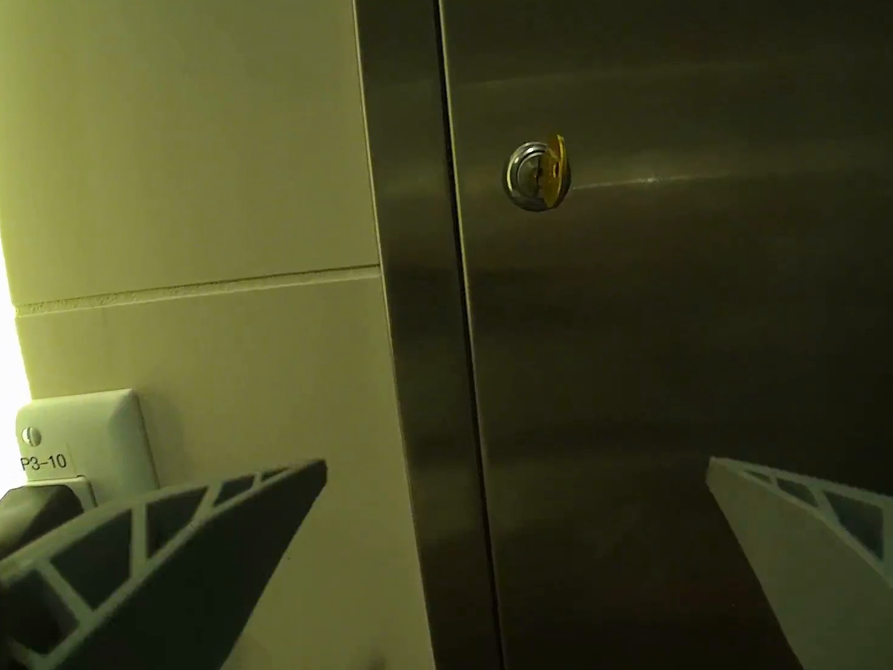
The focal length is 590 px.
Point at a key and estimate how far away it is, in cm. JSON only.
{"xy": [553, 173], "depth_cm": 19.3}
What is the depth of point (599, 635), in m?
0.231
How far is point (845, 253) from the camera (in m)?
0.223
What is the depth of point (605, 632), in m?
0.232
